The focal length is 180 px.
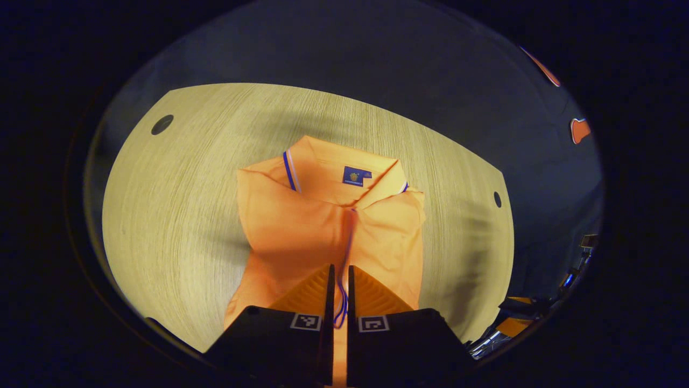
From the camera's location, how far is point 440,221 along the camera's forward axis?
255 mm

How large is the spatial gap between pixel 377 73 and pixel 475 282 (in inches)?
19.08

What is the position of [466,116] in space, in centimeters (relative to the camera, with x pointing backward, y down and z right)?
(-25.2, -19.6, 25.4)

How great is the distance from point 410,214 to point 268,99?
321 millimetres

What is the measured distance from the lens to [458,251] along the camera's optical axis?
0.249 metres

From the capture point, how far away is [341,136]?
25.4 centimetres

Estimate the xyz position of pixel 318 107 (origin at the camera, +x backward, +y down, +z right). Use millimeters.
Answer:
(-262, -184, -48)

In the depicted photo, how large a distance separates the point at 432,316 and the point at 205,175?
0.922ft

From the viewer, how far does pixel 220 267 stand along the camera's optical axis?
0.490 ft

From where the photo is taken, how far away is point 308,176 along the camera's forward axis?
0.685ft

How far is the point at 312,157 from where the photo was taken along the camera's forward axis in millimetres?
218

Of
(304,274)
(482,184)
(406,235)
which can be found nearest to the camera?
(304,274)

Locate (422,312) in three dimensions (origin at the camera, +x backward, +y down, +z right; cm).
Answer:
(-6.5, 6.7, 4.0)

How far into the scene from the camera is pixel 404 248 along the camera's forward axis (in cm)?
21.3

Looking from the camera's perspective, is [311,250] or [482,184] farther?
[482,184]

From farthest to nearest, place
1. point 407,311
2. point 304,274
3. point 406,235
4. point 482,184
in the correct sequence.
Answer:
point 482,184
point 406,235
point 304,274
point 407,311

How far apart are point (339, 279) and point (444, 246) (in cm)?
18.5

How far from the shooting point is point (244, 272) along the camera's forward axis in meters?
0.157

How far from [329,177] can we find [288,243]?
0.105m

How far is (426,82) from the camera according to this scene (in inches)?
7.92

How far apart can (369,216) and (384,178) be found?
67 millimetres

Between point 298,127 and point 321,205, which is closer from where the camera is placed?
point 321,205

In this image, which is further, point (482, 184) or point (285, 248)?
point (482, 184)
